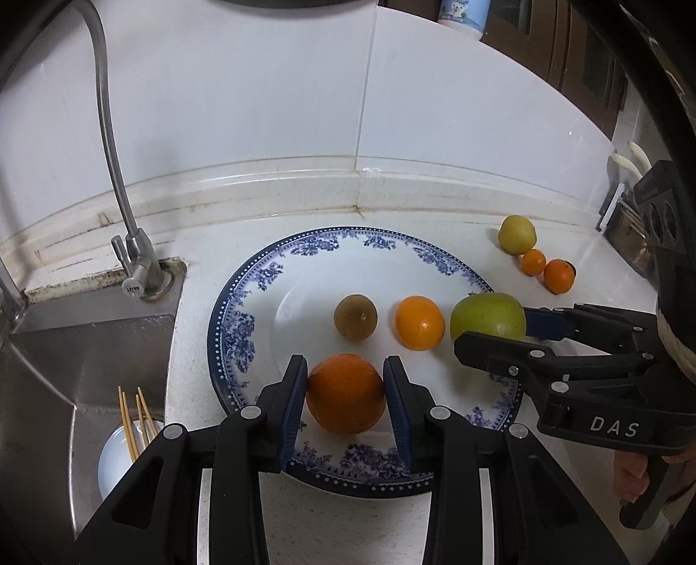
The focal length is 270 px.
Sweeping your eyes across the image from right to left, which do you reach first, the brown kiwi-like fruit at <356, 323> or the tap?
(1) the tap
(2) the brown kiwi-like fruit
=> (2)
If paper is unrolled rightward across the image from beyond both, which of the brown kiwi-like fruit at <356, 323> or the tap vanishes under it first?
(1) the tap
(2) the brown kiwi-like fruit
=> (1)
